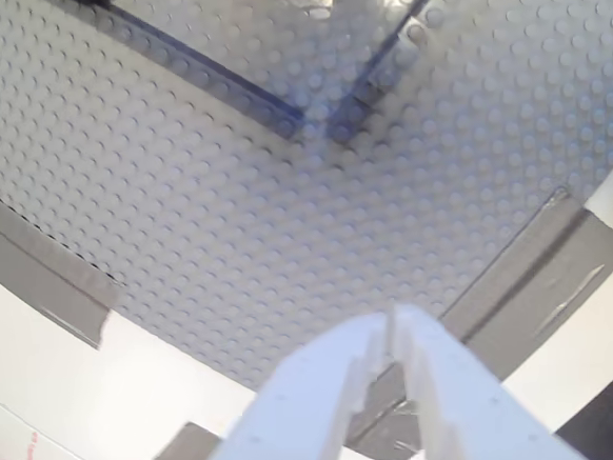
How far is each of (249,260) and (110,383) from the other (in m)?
0.113

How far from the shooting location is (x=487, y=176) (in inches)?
7.74

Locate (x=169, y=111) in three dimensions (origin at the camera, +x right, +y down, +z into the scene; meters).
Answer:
(-0.049, -0.042, 0.196)

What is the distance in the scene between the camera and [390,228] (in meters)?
0.209

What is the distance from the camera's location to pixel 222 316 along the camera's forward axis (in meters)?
0.235

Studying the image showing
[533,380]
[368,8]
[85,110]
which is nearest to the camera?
[368,8]

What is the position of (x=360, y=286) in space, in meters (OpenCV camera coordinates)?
(0.021, 0.022, 0.220)

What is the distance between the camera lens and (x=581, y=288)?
21.4cm

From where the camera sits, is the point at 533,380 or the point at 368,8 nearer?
the point at 368,8

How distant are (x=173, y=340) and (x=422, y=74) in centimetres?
15.3

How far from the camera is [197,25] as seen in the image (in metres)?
0.180

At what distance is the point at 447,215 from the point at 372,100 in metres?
0.054

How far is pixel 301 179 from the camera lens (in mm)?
202

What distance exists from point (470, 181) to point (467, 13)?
0.060 metres

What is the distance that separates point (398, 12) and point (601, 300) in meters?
0.147

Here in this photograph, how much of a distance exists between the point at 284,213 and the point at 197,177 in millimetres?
35

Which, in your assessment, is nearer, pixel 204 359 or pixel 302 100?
pixel 302 100

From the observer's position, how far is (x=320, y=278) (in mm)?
221

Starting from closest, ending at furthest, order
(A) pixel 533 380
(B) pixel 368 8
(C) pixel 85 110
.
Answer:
(B) pixel 368 8, (C) pixel 85 110, (A) pixel 533 380

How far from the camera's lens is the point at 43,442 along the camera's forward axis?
11.86 inches

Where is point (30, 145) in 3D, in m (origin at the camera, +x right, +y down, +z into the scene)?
(-0.116, -0.033, 0.209)

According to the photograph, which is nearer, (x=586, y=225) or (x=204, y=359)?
(x=586, y=225)

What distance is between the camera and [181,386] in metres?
0.259
